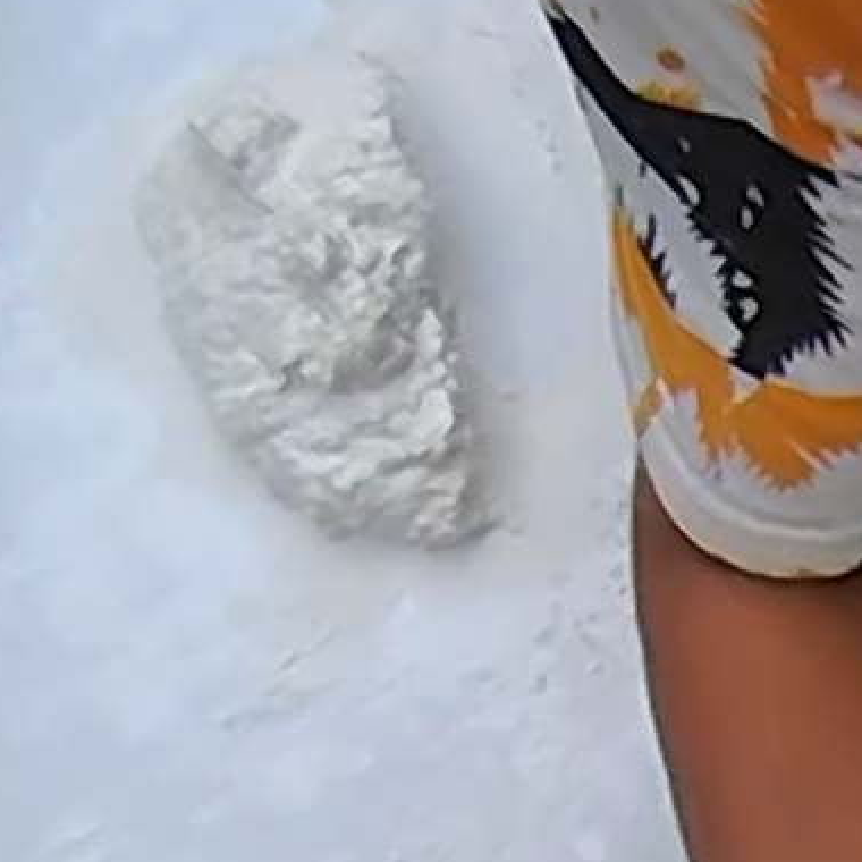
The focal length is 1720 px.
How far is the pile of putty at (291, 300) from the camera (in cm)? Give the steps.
Edge pixels: (300, 55), (437, 548)
Physical size: about 18.1 cm
Size in the image = sqrt((437 - 300)^2 + (548 - 55)^2) = 512 px
Depth = focal length * physical size / size in the image = 1720 * 18.1 / 512 = 60.8 cm
